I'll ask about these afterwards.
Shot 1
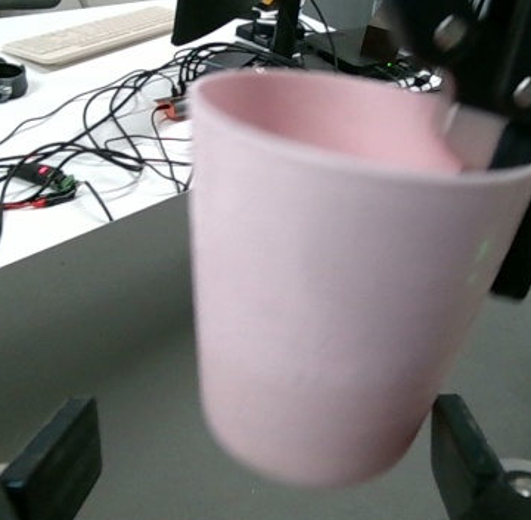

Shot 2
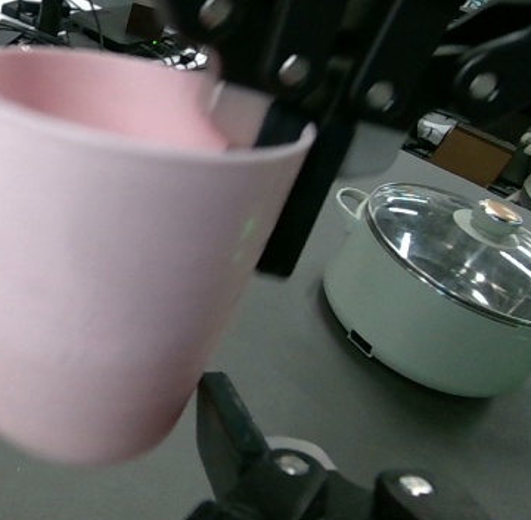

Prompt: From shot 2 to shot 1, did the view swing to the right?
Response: no

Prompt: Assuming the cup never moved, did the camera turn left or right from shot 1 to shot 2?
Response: right

